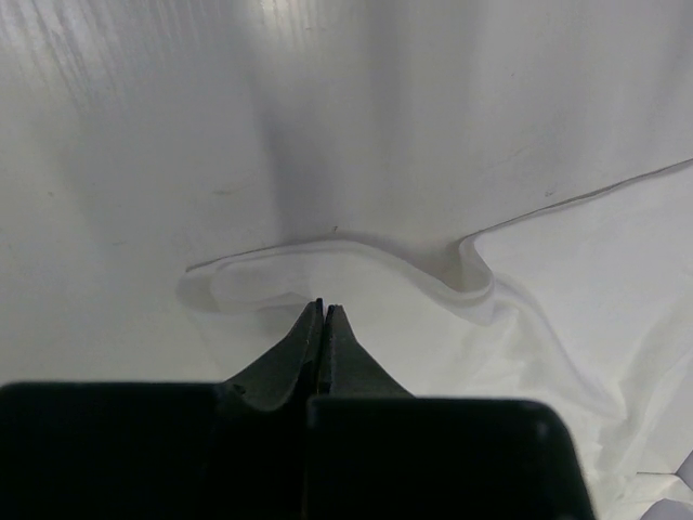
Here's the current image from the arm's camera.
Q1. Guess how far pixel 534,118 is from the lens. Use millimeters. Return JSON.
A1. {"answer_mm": 190}

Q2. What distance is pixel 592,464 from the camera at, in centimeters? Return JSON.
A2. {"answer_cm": 43.8}

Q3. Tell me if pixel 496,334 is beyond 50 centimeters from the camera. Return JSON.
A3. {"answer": false}

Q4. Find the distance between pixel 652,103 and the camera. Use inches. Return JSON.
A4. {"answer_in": 7.9}

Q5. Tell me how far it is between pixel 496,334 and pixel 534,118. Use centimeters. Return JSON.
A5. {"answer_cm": 13.5}

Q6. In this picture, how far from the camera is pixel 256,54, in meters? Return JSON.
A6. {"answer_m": 0.148}

